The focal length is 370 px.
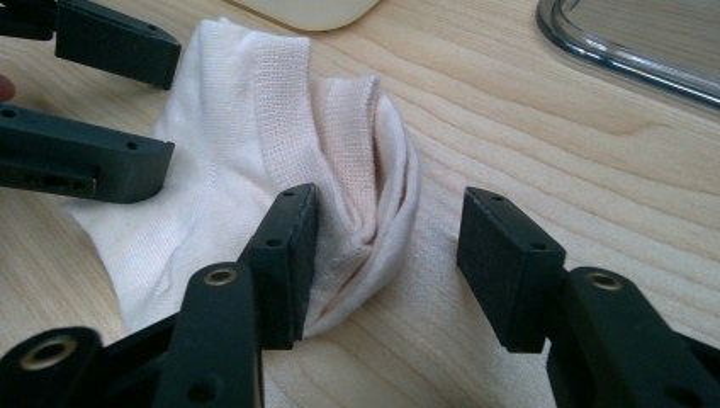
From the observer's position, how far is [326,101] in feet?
0.344

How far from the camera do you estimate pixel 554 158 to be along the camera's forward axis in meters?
0.122

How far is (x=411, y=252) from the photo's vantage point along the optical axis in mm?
111

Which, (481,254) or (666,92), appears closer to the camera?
(481,254)

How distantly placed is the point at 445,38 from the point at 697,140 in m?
0.097

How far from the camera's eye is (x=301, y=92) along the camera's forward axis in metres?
0.102

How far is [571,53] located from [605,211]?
2.81 inches

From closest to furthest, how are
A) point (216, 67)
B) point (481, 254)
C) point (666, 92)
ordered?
point (481, 254) < point (216, 67) < point (666, 92)

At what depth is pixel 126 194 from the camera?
0.104 meters

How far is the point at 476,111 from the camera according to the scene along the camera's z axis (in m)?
0.136

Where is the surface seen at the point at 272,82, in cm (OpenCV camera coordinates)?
(-2.4, -3.3, 10.1)

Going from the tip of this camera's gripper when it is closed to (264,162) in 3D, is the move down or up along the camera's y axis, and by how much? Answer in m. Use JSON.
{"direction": "up", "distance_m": 0.018}

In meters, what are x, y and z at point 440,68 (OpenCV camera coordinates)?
(0.033, -0.054, 0.149)

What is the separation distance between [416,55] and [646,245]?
0.106m

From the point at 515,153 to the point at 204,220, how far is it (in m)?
0.101

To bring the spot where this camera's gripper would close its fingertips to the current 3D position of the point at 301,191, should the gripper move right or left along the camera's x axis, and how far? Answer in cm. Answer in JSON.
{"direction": "left", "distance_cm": 2.3}

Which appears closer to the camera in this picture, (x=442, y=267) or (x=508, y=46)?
(x=442, y=267)

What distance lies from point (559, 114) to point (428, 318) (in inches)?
3.46

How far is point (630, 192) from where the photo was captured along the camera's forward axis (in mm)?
114

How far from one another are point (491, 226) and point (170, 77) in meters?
0.144

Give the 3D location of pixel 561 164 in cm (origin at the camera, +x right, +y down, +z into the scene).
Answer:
(6.6, -1.3, 12.1)

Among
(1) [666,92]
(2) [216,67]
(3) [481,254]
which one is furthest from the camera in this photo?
(1) [666,92]

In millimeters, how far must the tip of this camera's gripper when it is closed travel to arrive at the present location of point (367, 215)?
18

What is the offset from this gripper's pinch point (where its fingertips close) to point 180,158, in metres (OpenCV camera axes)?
(-0.064, -0.020, 0.002)

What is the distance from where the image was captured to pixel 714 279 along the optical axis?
0.099 metres

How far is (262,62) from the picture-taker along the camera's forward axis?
0.100m

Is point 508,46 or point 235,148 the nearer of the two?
point 235,148
